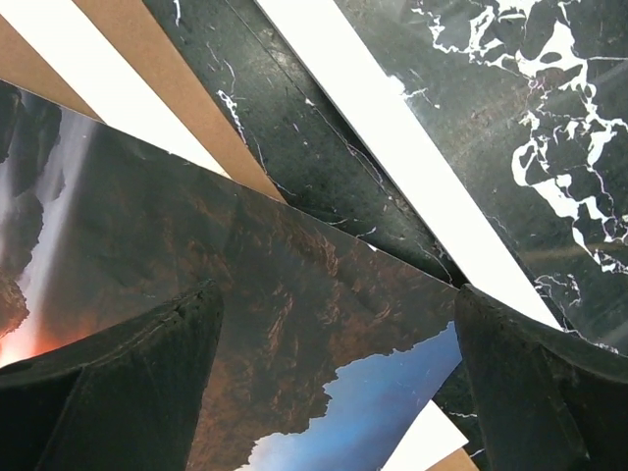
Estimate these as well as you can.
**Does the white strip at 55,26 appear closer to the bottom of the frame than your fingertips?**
No.

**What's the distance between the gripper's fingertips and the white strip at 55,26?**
About 0.156 meters.

